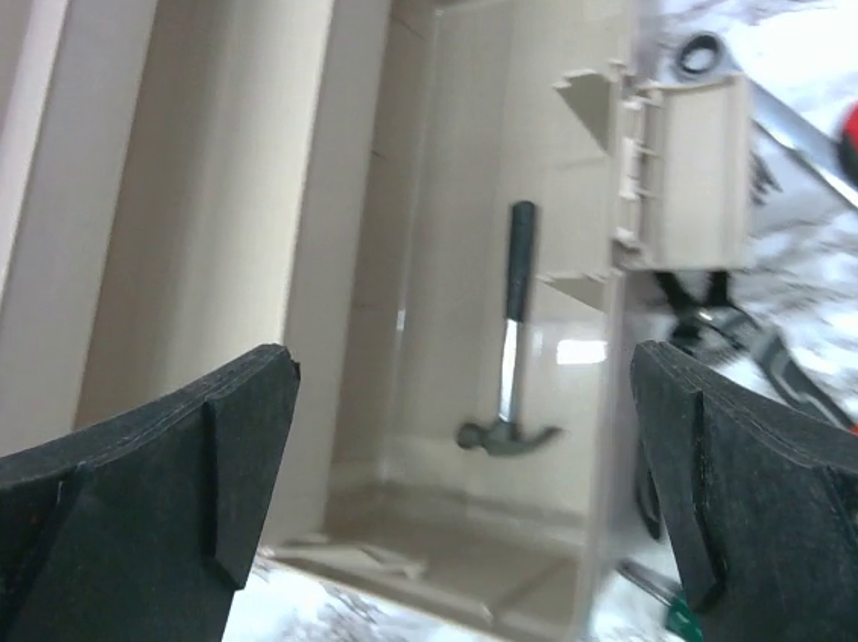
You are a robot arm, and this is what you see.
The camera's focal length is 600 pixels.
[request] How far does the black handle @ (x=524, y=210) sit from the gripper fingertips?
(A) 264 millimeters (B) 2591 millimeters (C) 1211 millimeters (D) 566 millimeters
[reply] (A)
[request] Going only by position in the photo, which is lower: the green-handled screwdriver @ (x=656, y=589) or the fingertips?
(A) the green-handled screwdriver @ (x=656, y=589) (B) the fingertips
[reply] (A)
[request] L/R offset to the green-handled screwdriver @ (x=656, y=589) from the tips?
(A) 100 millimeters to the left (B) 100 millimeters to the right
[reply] (B)
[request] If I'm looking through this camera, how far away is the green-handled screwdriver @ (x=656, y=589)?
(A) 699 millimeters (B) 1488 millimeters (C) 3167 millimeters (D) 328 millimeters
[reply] (D)
